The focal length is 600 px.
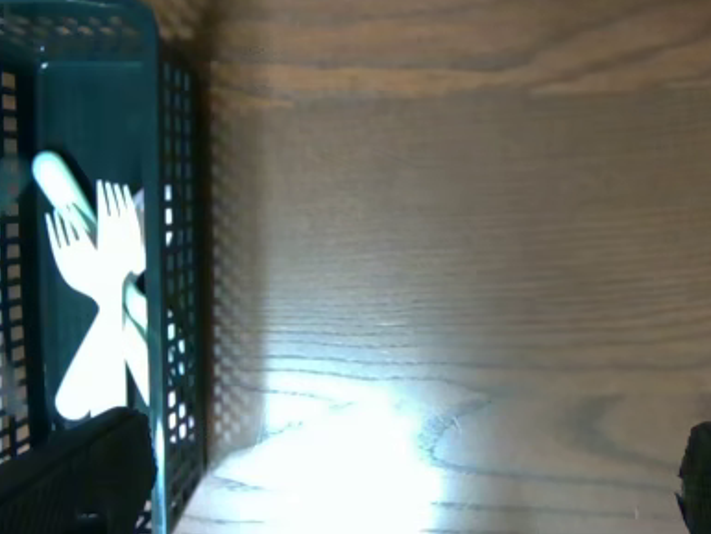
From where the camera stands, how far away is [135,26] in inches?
11.60

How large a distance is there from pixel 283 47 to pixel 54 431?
10.98 inches

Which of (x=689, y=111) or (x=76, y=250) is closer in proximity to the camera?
(x=689, y=111)

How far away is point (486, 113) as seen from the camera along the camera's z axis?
340 millimetres

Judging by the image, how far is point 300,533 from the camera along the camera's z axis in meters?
0.390

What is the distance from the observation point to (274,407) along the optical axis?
0.382m

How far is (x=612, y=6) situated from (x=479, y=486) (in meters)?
0.296

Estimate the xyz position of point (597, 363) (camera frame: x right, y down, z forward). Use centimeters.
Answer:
(14.5, 5.8, 34.8)

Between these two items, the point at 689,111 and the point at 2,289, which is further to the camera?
the point at 2,289

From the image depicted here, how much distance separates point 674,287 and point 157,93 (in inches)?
11.73

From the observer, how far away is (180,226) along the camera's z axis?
332 millimetres

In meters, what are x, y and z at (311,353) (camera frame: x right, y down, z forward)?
(-0.026, 0.053, 0.374)

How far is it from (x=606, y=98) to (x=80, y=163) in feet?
1.033

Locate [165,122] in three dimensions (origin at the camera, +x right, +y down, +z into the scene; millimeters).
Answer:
(-93, -71, 302)

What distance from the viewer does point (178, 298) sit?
33.3cm

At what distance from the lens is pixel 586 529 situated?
362 mm

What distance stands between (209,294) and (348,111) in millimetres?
140

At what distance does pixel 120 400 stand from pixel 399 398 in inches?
6.67

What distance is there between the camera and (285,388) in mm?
379

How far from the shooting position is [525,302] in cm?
35.0
